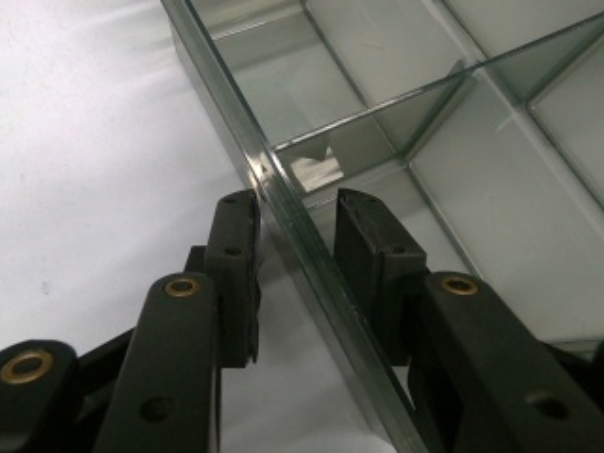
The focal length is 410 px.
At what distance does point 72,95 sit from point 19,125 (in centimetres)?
1.7

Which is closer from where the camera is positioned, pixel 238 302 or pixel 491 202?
pixel 238 302

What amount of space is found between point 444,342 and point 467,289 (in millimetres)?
13

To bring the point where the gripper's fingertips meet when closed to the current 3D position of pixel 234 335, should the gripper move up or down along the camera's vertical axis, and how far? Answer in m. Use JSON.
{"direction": "down", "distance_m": 0.017}

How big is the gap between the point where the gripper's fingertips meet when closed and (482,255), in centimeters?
4.8

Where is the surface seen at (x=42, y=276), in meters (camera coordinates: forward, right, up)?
(0.101, -0.068, -0.013)

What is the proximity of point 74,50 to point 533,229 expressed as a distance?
0.139m

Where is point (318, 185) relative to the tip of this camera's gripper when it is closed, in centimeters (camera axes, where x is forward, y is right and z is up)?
(0.5, 0.3, 1.4)

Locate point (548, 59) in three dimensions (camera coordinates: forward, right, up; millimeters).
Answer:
(107, 62, 42)

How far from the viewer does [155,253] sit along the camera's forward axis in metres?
0.108

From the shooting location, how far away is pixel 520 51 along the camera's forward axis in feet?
0.303

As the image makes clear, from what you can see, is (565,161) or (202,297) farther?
(565,161)

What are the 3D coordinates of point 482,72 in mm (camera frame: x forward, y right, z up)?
(88, 37, 32)

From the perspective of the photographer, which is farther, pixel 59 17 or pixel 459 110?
pixel 59 17

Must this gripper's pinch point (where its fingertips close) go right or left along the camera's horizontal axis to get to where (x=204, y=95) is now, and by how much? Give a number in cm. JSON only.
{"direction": "left", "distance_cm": 3.0}

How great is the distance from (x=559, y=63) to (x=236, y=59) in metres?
0.092

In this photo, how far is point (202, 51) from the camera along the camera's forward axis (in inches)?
3.26

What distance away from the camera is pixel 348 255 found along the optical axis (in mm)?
89

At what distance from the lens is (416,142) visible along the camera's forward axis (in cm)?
11.6

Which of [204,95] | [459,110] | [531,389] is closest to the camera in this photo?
[531,389]

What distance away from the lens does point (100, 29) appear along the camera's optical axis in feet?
0.419

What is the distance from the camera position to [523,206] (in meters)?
0.094

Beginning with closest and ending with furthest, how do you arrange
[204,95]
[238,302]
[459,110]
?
[238,302] → [459,110] → [204,95]

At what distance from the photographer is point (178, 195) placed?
0.114m

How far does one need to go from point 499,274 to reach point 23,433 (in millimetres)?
108

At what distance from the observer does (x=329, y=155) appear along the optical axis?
9.3 cm

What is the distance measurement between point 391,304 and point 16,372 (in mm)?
61
